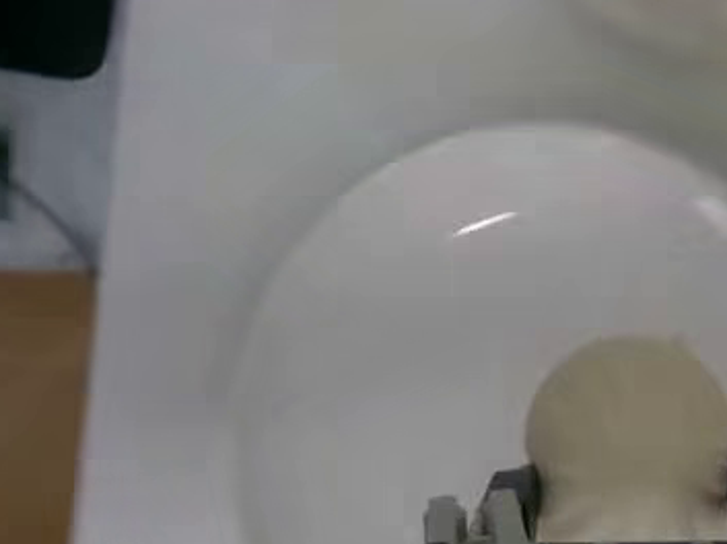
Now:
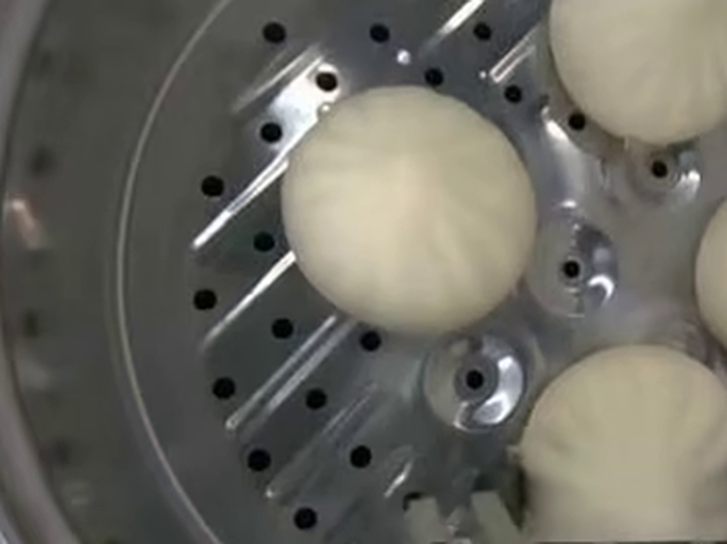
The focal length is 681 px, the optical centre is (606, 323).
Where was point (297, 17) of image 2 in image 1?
out of view
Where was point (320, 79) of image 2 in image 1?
out of view
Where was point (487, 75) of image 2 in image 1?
out of view
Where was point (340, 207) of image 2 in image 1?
out of view
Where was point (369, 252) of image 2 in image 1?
out of view
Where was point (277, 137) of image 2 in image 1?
out of view
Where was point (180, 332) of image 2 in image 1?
out of view
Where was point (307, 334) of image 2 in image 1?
out of view
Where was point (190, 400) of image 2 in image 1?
out of view
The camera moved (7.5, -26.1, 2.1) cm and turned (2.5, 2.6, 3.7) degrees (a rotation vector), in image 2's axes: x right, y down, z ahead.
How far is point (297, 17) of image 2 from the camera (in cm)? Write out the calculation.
Match in image 1: out of view, so can't triangulate
Depth: about 22.3 cm
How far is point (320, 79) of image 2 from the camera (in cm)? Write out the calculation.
Match in image 1: out of view, so can't triangulate
Depth: about 22.5 cm
